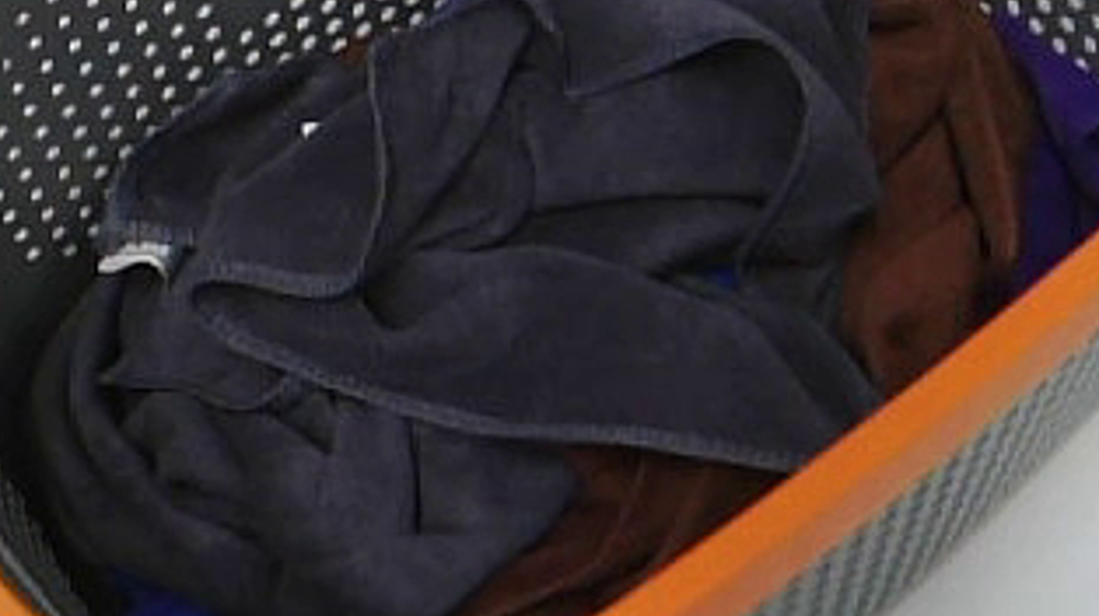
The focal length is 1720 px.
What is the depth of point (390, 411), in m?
0.486
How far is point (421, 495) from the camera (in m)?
0.475
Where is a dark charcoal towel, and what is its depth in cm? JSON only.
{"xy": [463, 236], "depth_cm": 50.2}
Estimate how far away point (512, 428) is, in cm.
47.4
